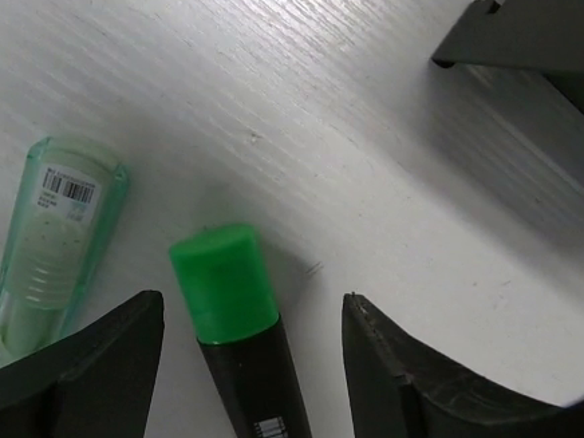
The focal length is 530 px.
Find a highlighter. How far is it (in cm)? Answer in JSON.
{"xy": [220, 267], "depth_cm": 15.3}
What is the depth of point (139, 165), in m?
0.154
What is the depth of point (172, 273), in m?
0.168
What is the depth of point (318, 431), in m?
0.199
